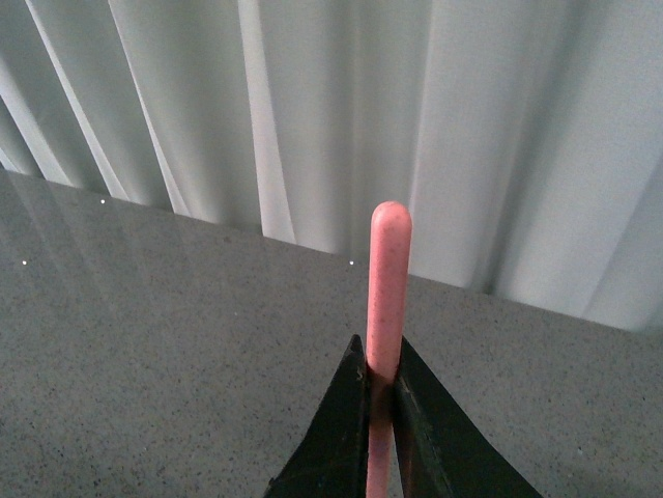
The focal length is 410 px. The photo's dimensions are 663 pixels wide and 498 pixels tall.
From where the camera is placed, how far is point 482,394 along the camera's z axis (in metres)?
0.360

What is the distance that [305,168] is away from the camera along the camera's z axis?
0.459 meters

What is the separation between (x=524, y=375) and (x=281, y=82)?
35.7 centimetres

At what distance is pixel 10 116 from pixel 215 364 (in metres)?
0.561

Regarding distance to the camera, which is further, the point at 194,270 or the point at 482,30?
the point at 194,270

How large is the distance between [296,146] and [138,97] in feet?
0.754

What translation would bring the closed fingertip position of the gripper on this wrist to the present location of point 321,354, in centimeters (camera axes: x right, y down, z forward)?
(-1.8, 7.5, 30.0)

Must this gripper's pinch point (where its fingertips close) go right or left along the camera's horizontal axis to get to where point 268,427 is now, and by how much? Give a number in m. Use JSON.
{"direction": "left", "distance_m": 0.061}

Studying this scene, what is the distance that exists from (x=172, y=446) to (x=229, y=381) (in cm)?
7.0

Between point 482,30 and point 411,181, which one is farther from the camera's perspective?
point 411,181

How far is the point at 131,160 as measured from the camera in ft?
1.912

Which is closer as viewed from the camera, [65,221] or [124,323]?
[124,323]

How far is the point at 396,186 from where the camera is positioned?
1.496 ft

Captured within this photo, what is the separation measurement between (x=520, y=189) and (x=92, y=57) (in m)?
0.513

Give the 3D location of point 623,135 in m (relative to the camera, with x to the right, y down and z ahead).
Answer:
(0.221, -0.090, 0.310)

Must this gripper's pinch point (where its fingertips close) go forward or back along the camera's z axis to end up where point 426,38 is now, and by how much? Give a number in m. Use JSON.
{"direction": "forward", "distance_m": 0.227}

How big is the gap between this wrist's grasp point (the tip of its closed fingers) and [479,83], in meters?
0.306

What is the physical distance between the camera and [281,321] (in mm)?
436

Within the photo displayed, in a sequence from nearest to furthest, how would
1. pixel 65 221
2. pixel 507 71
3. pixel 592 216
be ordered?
pixel 507 71, pixel 592 216, pixel 65 221

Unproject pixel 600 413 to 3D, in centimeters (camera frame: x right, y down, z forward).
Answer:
(22.5, 13.4, 34.3)

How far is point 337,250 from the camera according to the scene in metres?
0.543

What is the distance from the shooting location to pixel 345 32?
392 mm

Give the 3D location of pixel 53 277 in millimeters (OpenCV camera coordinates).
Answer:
(-346, 29, 506)

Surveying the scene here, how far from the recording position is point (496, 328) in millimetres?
419

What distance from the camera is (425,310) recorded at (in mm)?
441

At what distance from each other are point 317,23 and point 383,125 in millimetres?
127

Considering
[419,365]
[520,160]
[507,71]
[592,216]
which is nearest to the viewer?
[419,365]
